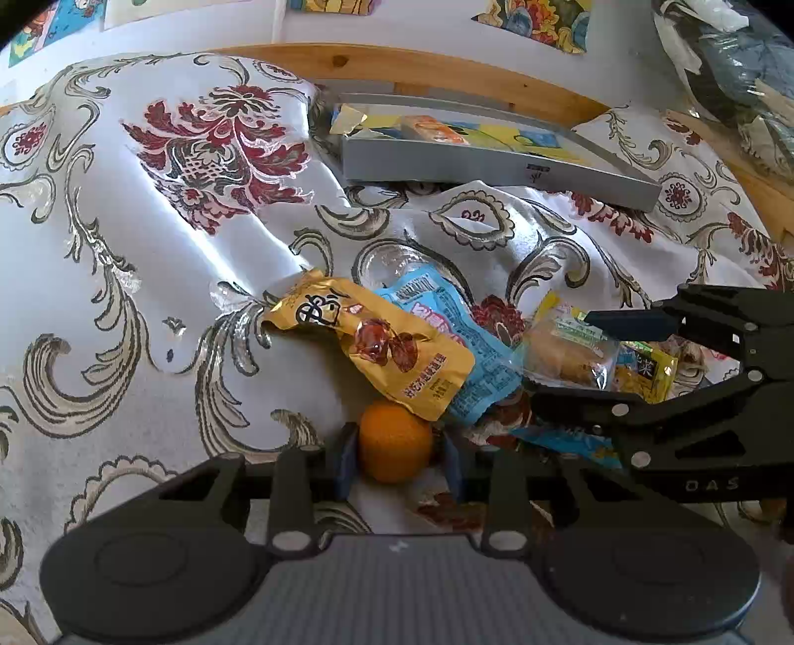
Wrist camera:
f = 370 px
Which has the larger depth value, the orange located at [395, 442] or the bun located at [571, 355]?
the bun
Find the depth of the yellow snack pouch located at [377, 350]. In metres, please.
0.167 m
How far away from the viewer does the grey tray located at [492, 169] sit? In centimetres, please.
27.8 cm
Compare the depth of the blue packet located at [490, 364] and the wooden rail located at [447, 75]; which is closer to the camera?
the blue packet
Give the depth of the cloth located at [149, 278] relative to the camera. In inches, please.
6.1 in
